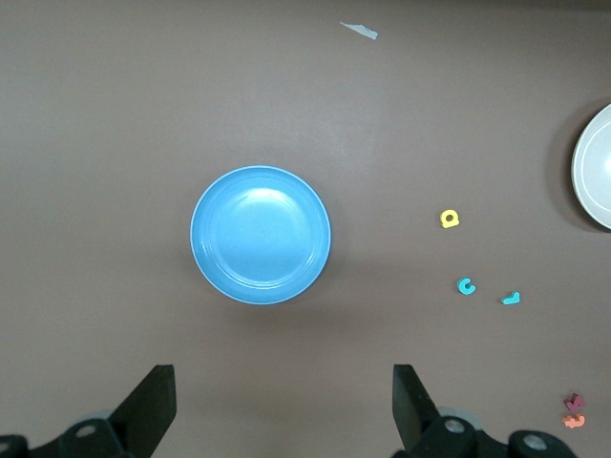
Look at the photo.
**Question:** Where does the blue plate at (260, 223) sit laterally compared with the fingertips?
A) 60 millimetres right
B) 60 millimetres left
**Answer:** B

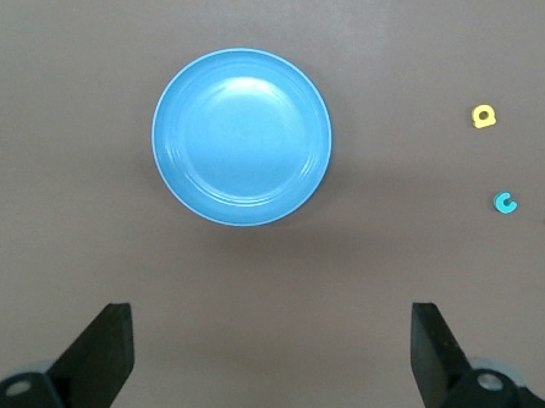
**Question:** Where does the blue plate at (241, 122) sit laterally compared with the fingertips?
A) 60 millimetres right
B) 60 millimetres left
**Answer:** B

